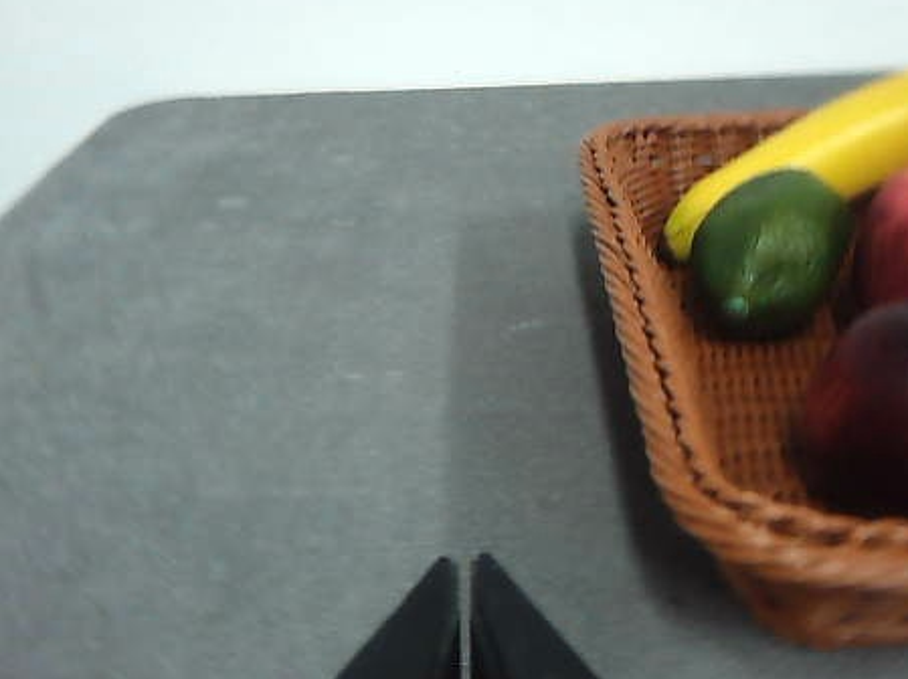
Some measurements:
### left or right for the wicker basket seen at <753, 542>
right

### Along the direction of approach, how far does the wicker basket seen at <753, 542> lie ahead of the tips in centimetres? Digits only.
7

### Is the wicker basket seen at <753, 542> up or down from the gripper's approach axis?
down

